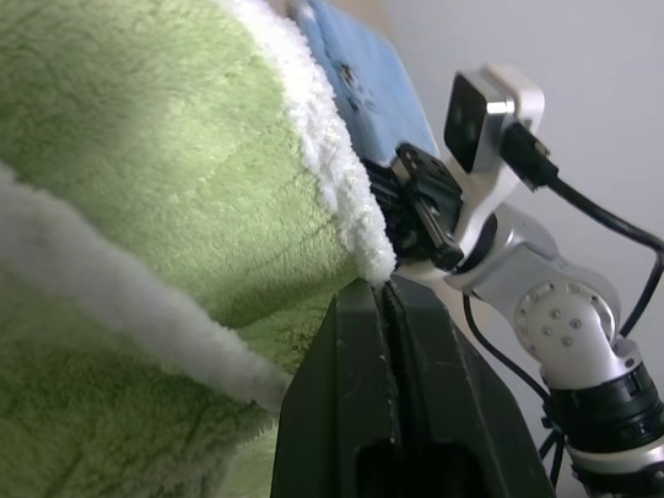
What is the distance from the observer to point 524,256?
0.894 ft

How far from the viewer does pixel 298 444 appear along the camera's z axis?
0.060 metres

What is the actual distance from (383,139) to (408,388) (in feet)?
1.120

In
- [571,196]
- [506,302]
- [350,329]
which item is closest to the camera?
[350,329]

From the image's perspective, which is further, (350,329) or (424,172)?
(424,172)

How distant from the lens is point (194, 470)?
0.260 feet

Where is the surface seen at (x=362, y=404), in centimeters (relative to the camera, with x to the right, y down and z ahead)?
(0.4, 1.9, 6.0)

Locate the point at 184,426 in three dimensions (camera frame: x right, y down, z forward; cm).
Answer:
(-2.5, 3.0, 8.1)

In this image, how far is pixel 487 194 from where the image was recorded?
0.236m

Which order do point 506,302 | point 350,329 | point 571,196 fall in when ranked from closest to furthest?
point 350,329 < point 571,196 < point 506,302

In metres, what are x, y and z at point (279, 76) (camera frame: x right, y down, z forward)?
(-0.010, -0.032, 0.091)

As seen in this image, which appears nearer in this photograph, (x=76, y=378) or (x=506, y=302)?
(x=76, y=378)

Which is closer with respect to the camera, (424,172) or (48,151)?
(48,151)

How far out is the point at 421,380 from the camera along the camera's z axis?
6.4cm

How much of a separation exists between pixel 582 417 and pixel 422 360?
260mm

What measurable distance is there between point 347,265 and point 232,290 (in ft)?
0.078

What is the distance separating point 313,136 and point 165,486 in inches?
2.64

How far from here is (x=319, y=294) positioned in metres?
0.097

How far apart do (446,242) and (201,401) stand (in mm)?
161

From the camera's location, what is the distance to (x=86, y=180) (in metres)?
0.089

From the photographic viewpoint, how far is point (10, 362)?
81mm

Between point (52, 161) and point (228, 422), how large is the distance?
56 millimetres

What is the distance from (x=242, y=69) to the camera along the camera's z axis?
0.293 ft
